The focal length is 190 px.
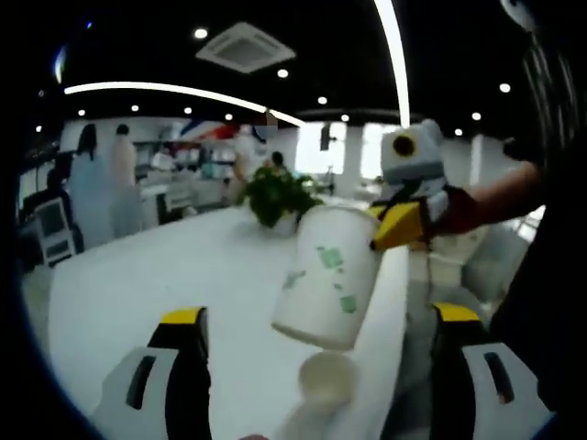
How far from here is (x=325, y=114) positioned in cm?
487.5

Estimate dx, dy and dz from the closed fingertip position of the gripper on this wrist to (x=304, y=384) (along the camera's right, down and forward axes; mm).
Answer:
(-8, 122, 36)

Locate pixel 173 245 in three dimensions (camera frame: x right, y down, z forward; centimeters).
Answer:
(-58.4, 8.2, 66.2)

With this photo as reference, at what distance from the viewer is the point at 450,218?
0.640ft

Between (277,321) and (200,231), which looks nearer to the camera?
(277,321)

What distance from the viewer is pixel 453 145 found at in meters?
3.982

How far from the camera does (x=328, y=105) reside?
4.530 m

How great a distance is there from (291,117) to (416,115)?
3.567m

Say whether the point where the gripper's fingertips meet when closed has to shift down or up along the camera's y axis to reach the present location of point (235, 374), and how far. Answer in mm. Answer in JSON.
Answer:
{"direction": "down", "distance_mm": 199}

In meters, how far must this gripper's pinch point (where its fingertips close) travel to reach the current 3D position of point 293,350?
0.265

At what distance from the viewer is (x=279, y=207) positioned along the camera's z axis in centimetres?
80.2

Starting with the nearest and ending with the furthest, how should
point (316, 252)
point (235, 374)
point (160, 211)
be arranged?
point (316, 252)
point (235, 374)
point (160, 211)

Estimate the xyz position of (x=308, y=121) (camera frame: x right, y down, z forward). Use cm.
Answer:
(-15.8, -330.0, 559.1)

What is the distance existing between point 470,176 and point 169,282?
5993 mm

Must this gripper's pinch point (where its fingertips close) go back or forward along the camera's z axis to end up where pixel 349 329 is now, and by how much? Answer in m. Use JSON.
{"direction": "back", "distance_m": 0.035}

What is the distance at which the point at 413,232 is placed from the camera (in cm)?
12.3

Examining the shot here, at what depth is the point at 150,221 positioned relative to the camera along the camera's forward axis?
199.3 centimetres

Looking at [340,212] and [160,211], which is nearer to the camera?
[340,212]

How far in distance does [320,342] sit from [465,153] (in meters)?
5.947

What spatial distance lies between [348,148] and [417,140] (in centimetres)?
561.9

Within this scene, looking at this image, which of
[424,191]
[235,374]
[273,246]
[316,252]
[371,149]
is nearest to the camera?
[316,252]

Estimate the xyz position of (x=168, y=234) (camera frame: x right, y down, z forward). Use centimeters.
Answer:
(-70.9, 4.2, 76.1)

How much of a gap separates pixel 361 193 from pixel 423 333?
337.1cm

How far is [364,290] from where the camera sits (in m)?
0.102

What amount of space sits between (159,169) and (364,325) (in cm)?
529.5

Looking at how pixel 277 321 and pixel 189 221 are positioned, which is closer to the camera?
pixel 277 321

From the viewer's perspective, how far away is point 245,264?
0.607 m
